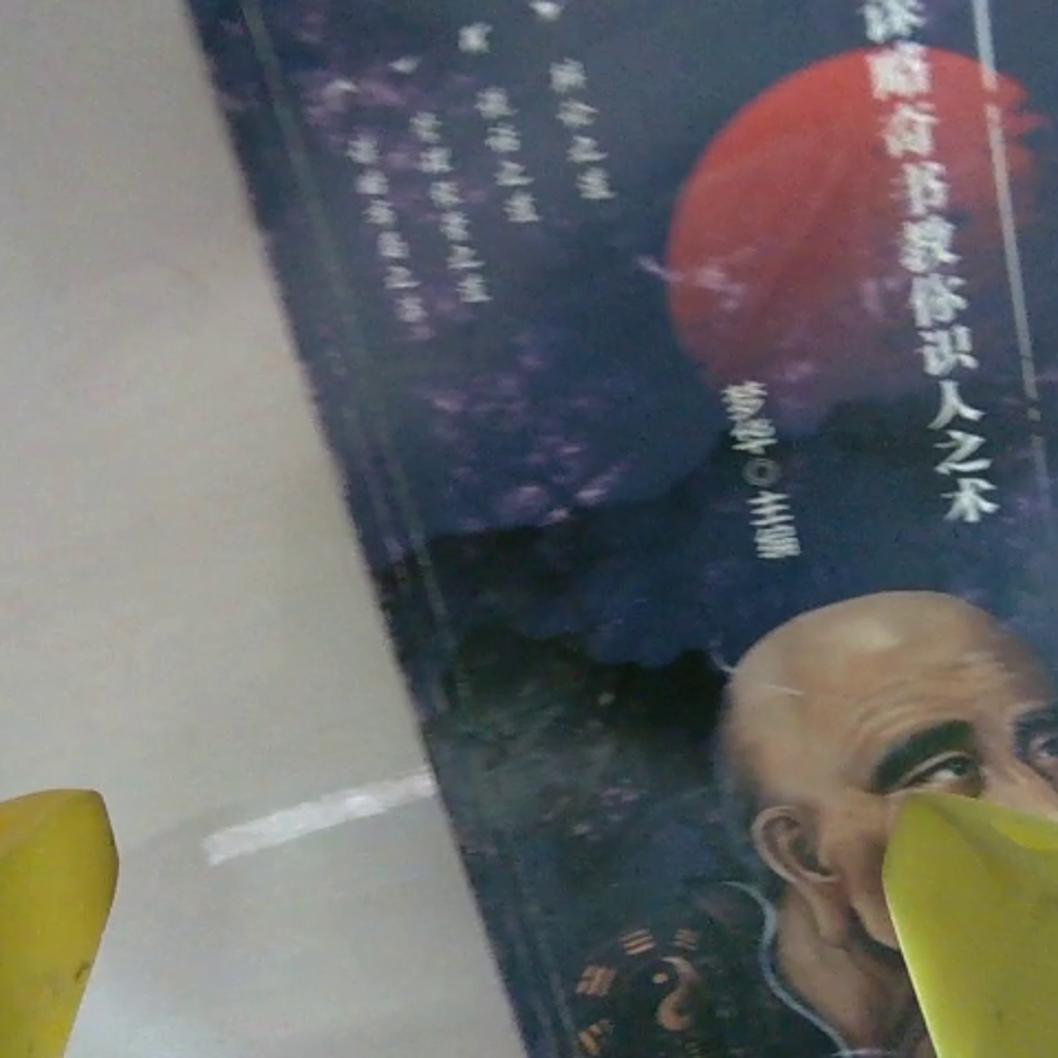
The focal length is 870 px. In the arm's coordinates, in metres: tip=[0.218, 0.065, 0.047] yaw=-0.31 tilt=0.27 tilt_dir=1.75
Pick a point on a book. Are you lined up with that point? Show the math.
Book: pixel (746, 336)
Spot straight below the gripper: (521, 747)
Error right in the picture ≈ 0.025 m
Error up in the picture ≈ 0.053 m
Picture right, in the arm's axes = (cos(yaw), sin(yaw)) = (cos(-0.31), sin(-0.31)) = (0.952, -0.305)
Picture up, in the arm's axes = (-sin(yaw), cos(yaw)) = (0.305, 0.952)
Move = error right × picture right + error up × picture up = 0.025 × (0.952, -0.305) + 0.053 × (0.305, 0.952) = (0.040, 0.043) m
New position = tip + move = (0.218, 0.065) + (0.040, 0.043) = (0.258, 0.108) m
Length of the move = √(0.040² + 0.043²) = 0.059 m
Lined up (within 0.02 m)? 0.059 ≥ 0.02, so no
